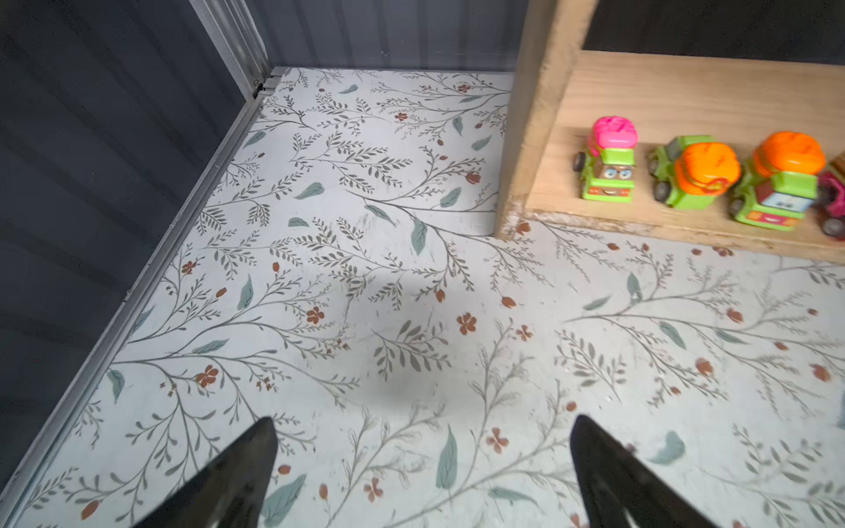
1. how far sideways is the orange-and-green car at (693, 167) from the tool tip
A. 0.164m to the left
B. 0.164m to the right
B. 0.164m to the right
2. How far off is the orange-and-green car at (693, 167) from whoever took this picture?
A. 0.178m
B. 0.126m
A. 0.178m
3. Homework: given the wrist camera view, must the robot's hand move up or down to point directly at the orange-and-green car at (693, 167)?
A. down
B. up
B. up
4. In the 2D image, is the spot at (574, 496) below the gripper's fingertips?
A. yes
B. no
A. yes
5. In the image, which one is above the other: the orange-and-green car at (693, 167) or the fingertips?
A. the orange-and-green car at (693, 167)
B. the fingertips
A. the orange-and-green car at (693, 167)
